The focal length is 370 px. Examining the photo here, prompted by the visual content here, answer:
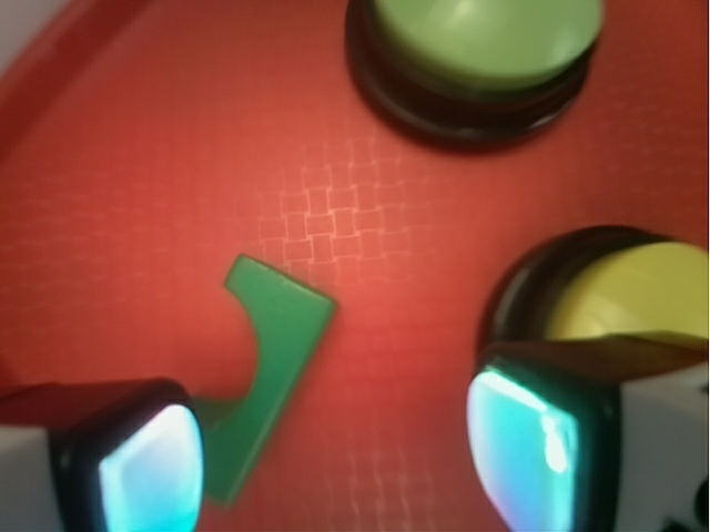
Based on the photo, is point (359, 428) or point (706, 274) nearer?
point (706, 274)

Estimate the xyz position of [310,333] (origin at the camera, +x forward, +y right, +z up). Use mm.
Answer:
(100, -7, -17)

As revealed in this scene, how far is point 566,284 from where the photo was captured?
96 mm

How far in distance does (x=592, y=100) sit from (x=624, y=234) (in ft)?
0.186

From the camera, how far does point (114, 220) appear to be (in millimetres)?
129

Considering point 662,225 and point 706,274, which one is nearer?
point 706,274

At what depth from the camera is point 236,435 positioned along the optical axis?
99 mm

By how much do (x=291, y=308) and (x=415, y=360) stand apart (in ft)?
0.159

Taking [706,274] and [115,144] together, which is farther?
[115,144]

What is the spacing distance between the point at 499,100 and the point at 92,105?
14.5 cm

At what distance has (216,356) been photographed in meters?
0.124

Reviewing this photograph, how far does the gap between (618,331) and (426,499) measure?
7.9 centimetres

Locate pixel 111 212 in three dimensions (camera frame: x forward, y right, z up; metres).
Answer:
(0.129, -0.082, 0.022)

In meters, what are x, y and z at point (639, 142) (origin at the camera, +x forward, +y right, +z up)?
(0.126, 0.113, 0.048)

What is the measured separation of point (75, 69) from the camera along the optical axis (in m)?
0.133

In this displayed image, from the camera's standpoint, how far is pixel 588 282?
3.57 inches

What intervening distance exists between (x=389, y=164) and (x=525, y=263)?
5.6cm

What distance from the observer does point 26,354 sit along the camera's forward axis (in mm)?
125

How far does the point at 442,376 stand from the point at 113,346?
11.4 centimetres

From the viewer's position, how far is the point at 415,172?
0.420ft

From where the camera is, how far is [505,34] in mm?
92
